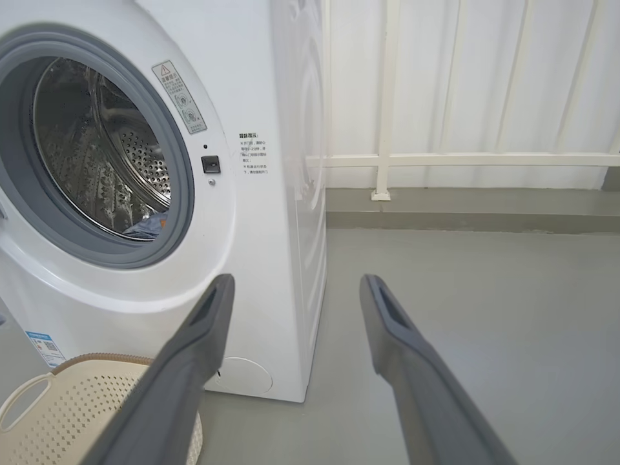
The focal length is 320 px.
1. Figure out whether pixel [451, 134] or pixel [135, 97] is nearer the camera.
pixel [135, 97]
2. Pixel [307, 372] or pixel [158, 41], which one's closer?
pixel [158, 41]
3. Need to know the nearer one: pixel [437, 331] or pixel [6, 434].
pixel [6, 434]
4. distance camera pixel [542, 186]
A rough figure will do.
115cm
